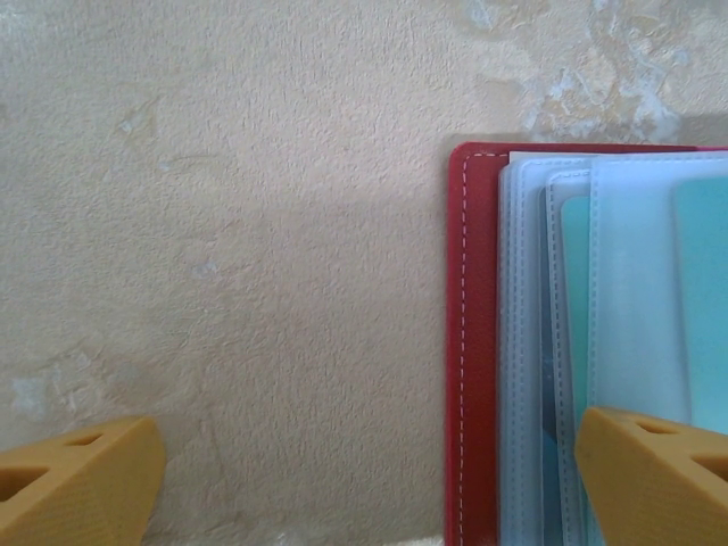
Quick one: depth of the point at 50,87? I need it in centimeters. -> Around 9.6 centimeters.
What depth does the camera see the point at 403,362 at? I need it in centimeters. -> Around 10.3 centimeters.
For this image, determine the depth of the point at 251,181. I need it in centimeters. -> Around 10.0 centimeters.
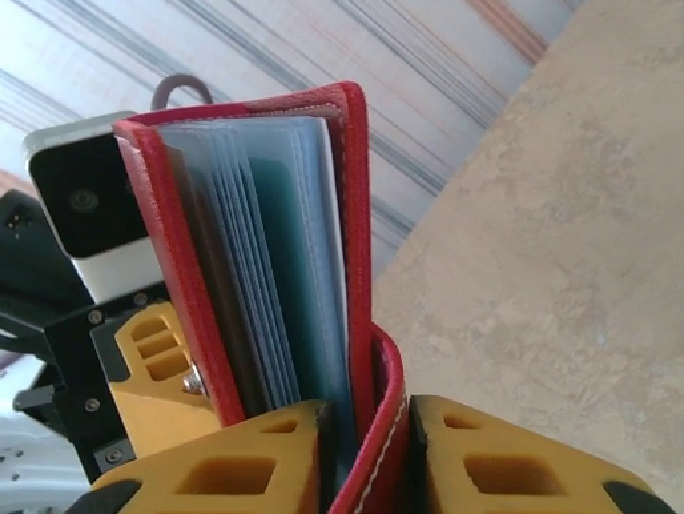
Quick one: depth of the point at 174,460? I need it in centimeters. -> Around 7.1 centimeters.
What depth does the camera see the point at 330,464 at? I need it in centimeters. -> Around 8.4 centimeters.
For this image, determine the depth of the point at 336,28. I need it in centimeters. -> Around 62.4 centimeters.
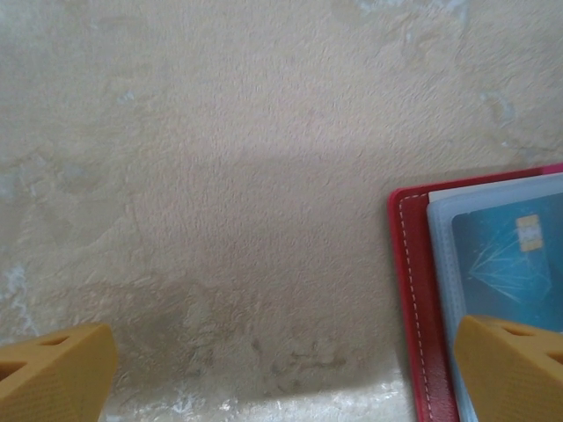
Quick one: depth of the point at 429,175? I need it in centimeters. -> Around 11.7 centimeters.
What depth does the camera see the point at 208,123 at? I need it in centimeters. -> Around 10.9 centimeters.
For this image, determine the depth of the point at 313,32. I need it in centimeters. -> Around 11.4 centimeters.
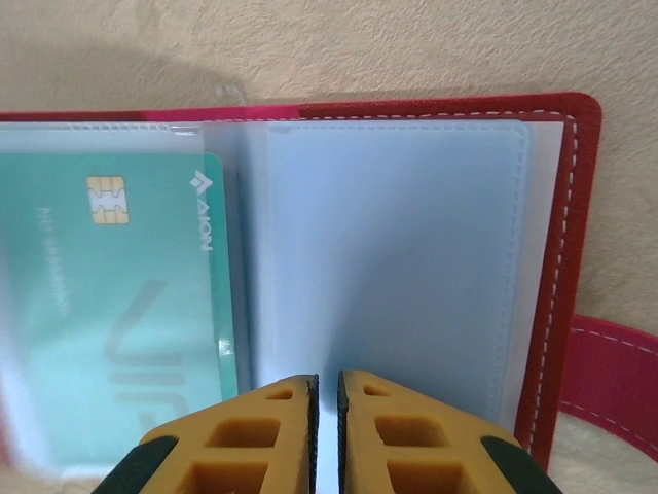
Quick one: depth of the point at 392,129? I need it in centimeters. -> Around 7.9 centimeters.
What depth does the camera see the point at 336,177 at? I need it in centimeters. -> Around 8.5 centimeters.
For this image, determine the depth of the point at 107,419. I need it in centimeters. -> Around 10.8 centimeters.
